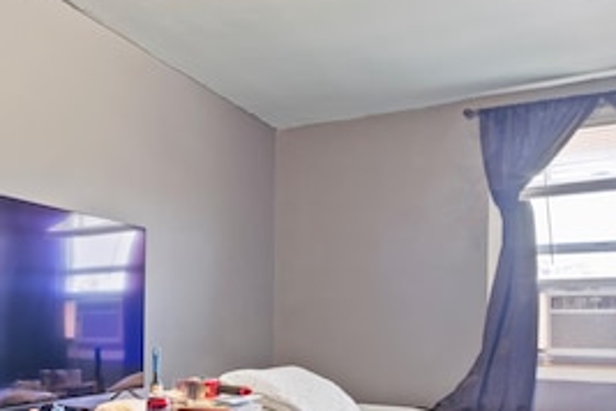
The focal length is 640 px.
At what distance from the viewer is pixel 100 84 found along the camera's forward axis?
105 inches

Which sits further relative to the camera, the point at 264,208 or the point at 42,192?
the point at 264,208

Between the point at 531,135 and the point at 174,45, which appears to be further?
the point at 531,135

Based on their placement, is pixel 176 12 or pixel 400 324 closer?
pixel 176 12

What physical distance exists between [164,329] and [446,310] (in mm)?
1750

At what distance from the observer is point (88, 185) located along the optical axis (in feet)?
8.24

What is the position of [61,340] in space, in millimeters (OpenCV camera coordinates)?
(-770, 416, 1846)

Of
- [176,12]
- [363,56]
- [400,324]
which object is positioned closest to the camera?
[176,12]

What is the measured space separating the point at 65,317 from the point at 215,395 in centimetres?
71

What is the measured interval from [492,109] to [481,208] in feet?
1.80

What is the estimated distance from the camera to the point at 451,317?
391cm

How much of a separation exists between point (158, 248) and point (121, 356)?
0.87 m

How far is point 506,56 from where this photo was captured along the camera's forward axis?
3471 millimetres

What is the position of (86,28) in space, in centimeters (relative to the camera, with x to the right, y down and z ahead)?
(-91, -71, 261)

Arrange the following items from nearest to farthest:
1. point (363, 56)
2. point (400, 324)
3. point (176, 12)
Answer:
1. point (176, 12)
2. point (363, 56)
3. point (400, 324)

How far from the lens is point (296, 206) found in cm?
431

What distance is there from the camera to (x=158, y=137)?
9.97ft

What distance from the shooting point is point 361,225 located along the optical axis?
4163 millimetres

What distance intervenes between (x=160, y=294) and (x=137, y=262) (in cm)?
68

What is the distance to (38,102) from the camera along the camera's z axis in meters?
2.28

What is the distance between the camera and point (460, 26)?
3.10m

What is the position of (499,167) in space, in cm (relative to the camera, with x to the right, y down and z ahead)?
(99, -17, 392)

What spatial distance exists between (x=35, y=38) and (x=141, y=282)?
3.23 ft
